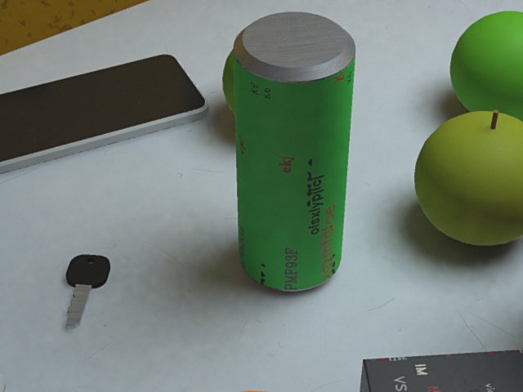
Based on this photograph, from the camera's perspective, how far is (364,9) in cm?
69.7

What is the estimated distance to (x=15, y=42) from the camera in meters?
0.872

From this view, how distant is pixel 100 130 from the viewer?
57.7 cm

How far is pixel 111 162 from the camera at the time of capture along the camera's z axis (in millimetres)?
568

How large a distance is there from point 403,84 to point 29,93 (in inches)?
9.34

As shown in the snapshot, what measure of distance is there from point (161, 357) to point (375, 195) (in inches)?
6.30

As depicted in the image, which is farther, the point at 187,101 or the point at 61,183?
the point at 187,101

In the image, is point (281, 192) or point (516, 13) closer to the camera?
point (281, 192)

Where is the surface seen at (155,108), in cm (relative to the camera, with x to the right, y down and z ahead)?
(-6.5, -5.4, 59.4)

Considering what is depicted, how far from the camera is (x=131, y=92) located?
0.606 meters

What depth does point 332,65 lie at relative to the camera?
0.405 meters

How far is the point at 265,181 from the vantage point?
441 mm

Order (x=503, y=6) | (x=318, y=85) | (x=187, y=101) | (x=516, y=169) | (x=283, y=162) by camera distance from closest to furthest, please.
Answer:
(x=318, y=85) → (x=283, y=162) → (x=516, y=169) → (x=187, y=101) → (x=503, y=6)

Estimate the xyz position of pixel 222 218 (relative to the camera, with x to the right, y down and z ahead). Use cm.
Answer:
(-2.1, 1.2, 53.1)

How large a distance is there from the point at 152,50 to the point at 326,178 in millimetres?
256

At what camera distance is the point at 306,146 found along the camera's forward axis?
424 mm

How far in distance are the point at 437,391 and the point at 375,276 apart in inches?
3.98
